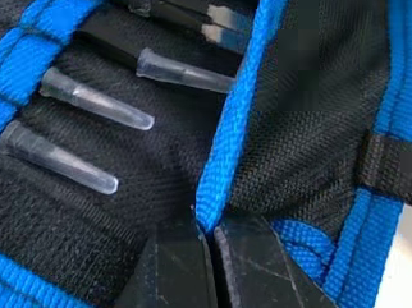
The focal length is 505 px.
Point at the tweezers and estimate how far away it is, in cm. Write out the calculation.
Location: (128, 109)
Opposite edges: (42, 78), (146, 130)
Apparent size = sqrt((146 - 42)^2 + (130 - 78)^2) = 116 px
Physical size ≈ 2.4 cm
Depth = focal length * physical size / apparent size = 505 * 2.4 / 116 = 10.4 cm
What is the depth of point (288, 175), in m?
0.10
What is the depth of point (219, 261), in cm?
7.6
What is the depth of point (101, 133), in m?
0.10
